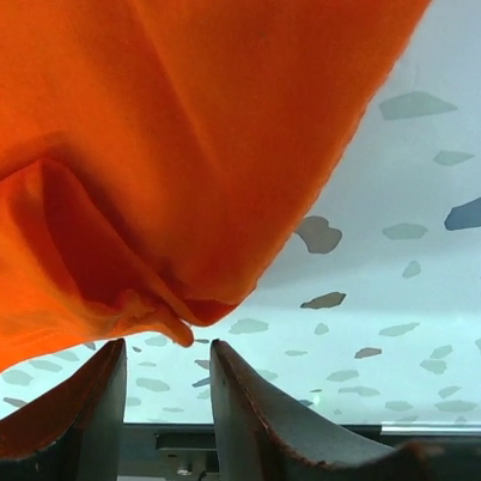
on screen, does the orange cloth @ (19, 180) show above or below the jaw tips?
above
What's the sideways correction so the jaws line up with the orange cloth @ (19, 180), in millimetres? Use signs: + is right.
-35
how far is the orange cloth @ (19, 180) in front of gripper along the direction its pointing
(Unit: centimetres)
1.2
